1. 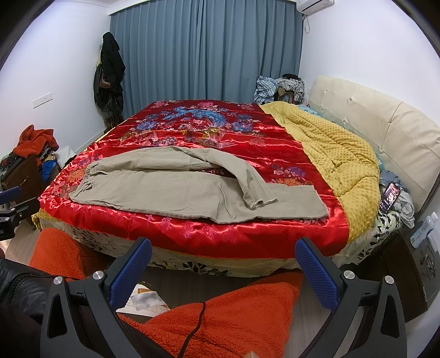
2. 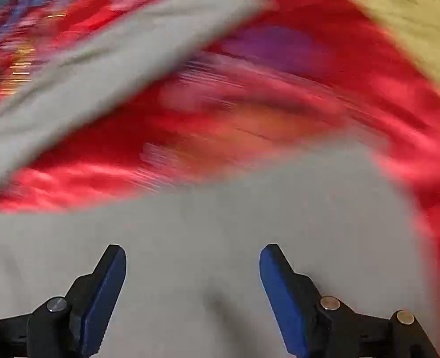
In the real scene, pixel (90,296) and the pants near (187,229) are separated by 124 mm, point to point.
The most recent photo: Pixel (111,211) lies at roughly 230 mm from the camera.
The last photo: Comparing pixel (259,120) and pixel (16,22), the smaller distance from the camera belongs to pixel (259,120).
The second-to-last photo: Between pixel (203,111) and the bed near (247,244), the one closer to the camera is the bed near (247,244).
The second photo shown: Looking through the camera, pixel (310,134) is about 202 mm away.
